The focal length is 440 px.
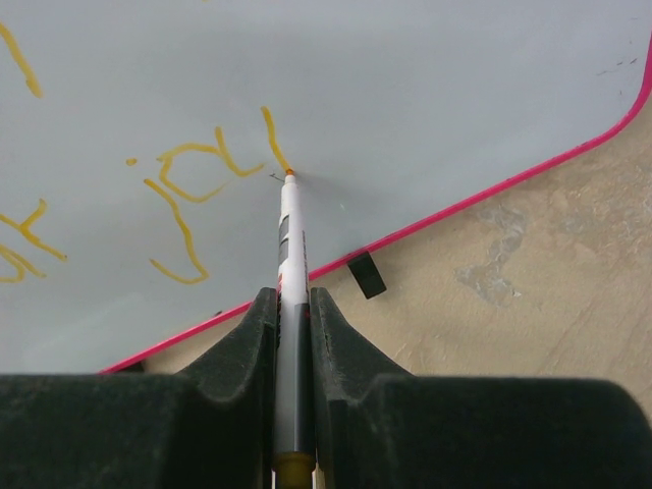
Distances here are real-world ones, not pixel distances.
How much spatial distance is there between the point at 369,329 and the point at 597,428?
0.769ft

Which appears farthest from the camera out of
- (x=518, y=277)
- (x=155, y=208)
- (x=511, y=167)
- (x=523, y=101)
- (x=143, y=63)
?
(x=518, y=277)

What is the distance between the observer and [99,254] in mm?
198

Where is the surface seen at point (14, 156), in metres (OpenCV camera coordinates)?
(-0.118, -0.033, 0.159)

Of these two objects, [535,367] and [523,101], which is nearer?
[523,101]

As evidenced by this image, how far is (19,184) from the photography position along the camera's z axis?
0.548 ft

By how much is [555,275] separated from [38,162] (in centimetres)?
26.3

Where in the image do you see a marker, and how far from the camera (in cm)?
(291,234), 16.2 cm

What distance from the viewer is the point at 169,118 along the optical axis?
0.551 feet

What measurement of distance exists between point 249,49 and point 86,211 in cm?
9.6

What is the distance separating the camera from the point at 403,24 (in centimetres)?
17.2

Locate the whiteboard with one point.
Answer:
(471,91)

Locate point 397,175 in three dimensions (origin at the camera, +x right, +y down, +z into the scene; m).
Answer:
(0.034, -0.033, 0.218)

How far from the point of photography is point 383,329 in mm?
263

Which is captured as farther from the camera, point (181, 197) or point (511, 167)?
point (511, 167)

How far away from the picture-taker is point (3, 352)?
8.61 inches

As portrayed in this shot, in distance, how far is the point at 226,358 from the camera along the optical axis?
0.086m

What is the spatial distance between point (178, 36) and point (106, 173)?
0.203 ft

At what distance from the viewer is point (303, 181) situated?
0.204m
